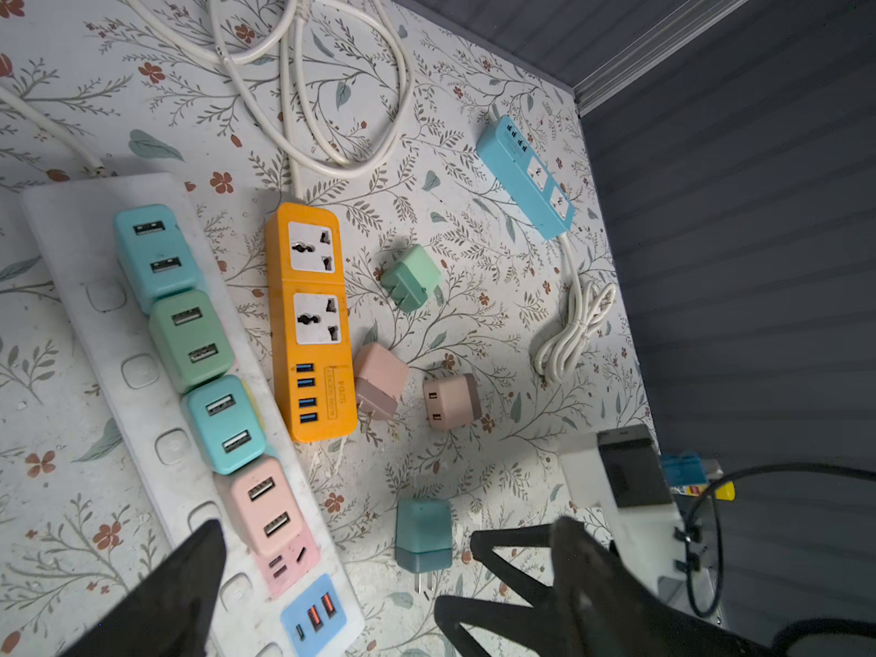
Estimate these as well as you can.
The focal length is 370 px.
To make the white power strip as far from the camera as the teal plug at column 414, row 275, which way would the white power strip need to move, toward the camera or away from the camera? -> away from the camera
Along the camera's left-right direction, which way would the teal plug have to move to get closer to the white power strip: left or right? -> left
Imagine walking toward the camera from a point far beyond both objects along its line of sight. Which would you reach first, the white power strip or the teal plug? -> the teal plug
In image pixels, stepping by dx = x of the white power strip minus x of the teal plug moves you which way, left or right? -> left
